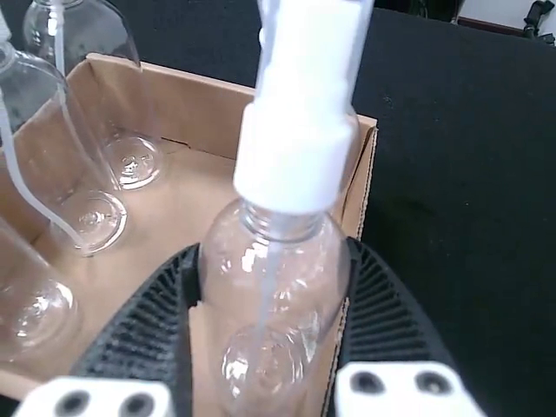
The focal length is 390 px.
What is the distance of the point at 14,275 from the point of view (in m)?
0.188

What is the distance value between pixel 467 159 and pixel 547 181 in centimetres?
4.8

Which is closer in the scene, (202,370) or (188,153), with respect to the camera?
(202,370)

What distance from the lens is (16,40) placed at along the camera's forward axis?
1.012 ft

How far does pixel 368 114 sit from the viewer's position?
0.883ft

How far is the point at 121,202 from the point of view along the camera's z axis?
0.219 metres

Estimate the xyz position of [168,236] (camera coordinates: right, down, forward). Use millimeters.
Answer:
(-56, 17, 210)

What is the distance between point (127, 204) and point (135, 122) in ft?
0.165

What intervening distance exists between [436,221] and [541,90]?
15.4 cm

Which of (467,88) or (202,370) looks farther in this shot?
(467,88)

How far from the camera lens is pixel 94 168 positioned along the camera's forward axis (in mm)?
219

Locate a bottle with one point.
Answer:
[291,174]

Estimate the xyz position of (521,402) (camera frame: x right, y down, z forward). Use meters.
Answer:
(0.108, 0.086, 0.171)

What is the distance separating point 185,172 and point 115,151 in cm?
4.4

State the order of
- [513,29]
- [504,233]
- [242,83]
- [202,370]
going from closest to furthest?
1. [202,370]
2. [504,233]
3. [242,83]
4. [513,29]

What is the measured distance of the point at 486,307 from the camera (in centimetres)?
19.5

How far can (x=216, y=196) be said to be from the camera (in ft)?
0.738

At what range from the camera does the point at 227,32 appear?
320mm
